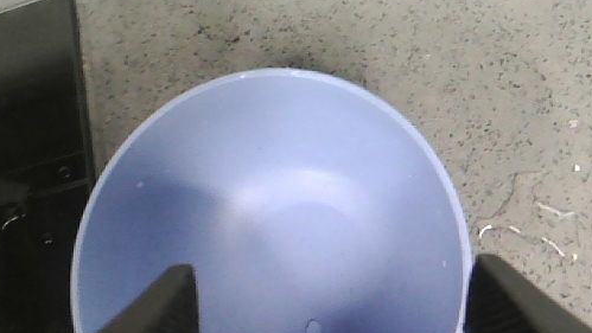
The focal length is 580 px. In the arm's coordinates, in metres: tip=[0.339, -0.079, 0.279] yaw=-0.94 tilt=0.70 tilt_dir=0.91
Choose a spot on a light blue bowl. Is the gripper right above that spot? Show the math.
Light blue bowl: at (309, 204)
Spot straight below the gripper: (410, 313)
Error right in the image ≈ -0.047 m
Error up in the image ≈ 0.052 m
Image right, in the arm's axes = (cos(yaw), sin(yaw)) = (cos(-0.94), sin(-0.94)) = (0.590, -0.808)
Image up, in the arm's axes = (-sin(yaw), cos(yaw)) = (0.808, 0.590)
Move = error right * image right + error up * image up = -0.047 * (0.590, -0.808) + 0.052 * (0.808, 0.590) = (0.014, 0.069) m
New position = tip + move = (0.339, -0.079) + (0.014, 0.069) = (0.353, -0.010) m
Distance to move = sqrt(0.014^2 + 0.069^2) = 0.070 m
Lined up (within 0.02 m)? 0.070 >= 0.02, so no
